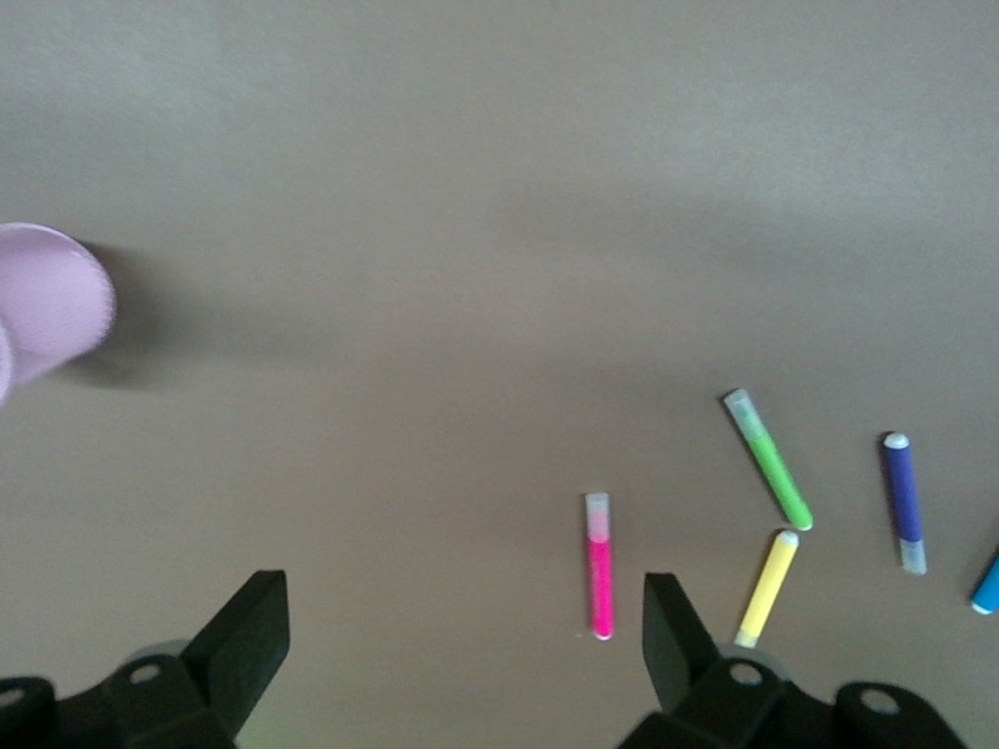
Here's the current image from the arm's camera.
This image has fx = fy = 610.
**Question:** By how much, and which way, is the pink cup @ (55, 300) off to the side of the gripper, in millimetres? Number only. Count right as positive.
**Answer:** -228

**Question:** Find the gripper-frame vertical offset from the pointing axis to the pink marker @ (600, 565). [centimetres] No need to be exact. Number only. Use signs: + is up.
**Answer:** -10

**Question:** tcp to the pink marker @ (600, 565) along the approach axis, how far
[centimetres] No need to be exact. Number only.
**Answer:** 28

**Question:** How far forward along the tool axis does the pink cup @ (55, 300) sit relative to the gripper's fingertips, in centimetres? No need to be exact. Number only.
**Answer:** 16

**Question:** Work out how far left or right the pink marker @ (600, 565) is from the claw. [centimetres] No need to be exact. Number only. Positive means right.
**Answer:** +8

